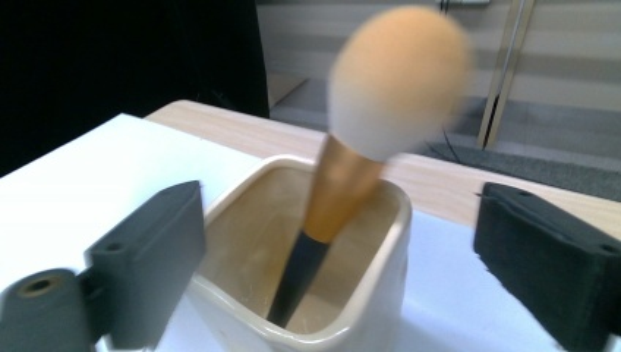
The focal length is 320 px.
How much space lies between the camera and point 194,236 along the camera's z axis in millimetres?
87

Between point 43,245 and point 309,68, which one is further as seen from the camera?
point 309,68

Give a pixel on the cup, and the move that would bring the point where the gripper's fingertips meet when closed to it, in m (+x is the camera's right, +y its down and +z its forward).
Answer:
(366, 292), offset (0.010, 0.031, -0.010)

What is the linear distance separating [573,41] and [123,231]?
4.475 feet

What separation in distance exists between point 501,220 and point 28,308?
0.10m

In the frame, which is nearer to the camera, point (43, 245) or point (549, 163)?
point (43, 245)

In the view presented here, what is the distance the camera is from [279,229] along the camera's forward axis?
18.3 cm

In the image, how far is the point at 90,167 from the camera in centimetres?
38.7

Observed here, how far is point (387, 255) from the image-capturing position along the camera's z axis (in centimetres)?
11.3

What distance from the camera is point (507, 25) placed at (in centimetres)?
106.6

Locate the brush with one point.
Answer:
(396, 81)

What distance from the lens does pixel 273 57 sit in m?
1.65

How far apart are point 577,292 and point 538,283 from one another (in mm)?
10

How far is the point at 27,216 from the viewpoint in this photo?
0.33 meters

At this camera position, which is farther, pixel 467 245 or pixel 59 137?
pixel 59 137

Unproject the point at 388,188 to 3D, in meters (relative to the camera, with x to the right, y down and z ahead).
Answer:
(0.034, 0.006, 0.139)

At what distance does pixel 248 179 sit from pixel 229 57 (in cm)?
128.3

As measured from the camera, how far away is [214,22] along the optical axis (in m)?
1.22

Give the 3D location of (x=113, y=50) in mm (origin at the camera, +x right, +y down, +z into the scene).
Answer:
(-749, -475, 1206)
